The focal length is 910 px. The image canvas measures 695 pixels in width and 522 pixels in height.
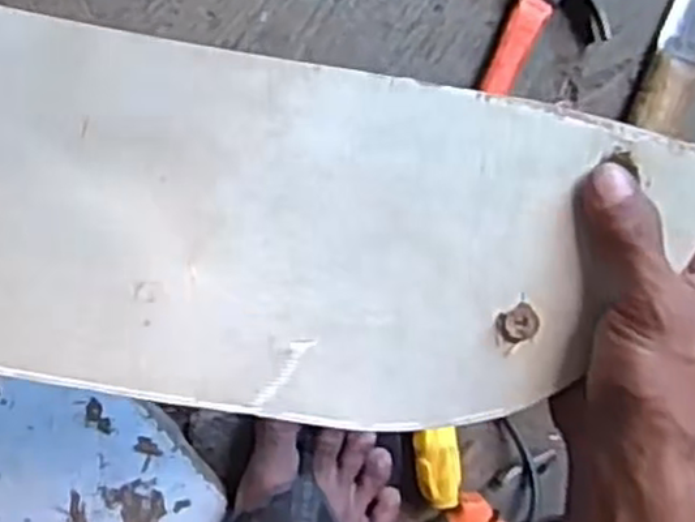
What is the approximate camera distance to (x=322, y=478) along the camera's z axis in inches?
24.11

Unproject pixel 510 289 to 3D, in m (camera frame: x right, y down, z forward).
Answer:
(0.069, 0.011, 0.428)

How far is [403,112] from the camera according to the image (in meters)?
0.408

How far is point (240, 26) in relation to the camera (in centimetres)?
57.7

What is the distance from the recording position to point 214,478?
0.620 metres

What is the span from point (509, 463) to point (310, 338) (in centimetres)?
30.1

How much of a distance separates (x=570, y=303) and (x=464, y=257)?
5.1cm

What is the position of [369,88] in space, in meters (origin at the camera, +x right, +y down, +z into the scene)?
(0.007, -0.077, 0.403)

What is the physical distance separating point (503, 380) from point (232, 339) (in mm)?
124

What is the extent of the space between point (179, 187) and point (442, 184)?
0.385 ft

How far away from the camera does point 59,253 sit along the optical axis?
1.261 ft

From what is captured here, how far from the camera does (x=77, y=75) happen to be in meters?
0.366

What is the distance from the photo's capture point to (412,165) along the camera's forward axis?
413 millimetres

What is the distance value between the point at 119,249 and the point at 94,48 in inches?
3.49

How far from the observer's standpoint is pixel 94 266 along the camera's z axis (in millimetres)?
390

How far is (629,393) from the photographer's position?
407 mm

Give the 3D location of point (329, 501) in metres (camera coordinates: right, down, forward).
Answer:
(-0.017, 0.155, 0.610)

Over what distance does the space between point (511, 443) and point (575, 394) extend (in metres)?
0.248
